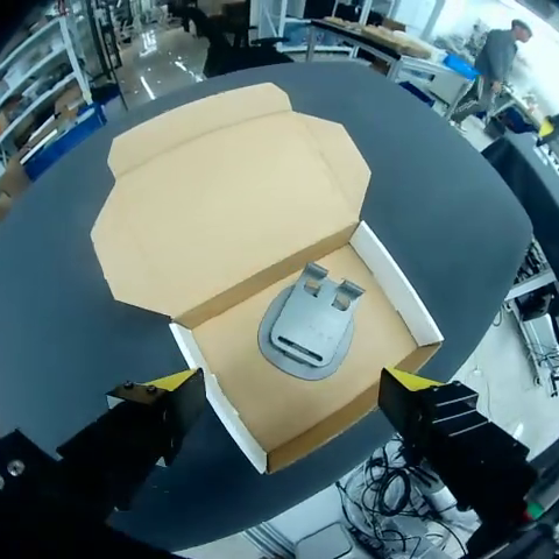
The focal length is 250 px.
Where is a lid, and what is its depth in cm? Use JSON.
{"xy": [221, 198], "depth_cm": 19.5}
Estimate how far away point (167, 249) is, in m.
0.181
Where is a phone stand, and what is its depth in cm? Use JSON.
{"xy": [310, 333], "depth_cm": 22.0}
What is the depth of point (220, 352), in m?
0.217
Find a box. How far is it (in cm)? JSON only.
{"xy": [397, 287], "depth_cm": 23.4}
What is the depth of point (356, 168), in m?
0.223
